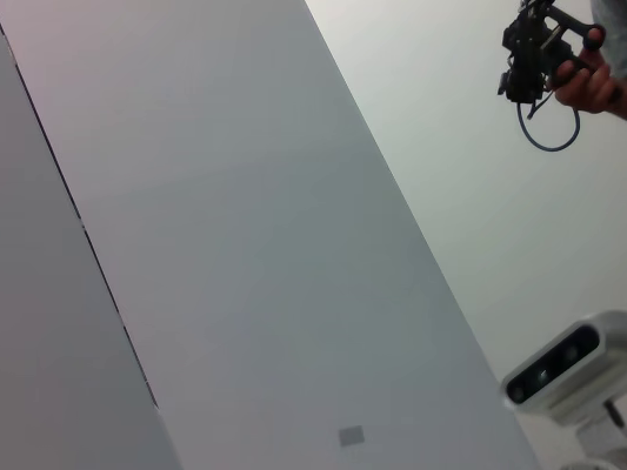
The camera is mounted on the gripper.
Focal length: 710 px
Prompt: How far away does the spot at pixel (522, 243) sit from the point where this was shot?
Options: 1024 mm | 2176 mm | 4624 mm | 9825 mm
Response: 2176 mm

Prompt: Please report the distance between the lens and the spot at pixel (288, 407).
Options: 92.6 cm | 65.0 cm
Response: 92.6 cm

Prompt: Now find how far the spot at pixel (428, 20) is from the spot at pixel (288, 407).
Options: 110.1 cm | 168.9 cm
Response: 168.9 cm

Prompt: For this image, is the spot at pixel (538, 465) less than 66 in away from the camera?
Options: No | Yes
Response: Yes

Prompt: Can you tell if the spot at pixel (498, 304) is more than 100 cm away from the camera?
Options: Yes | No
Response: Yes

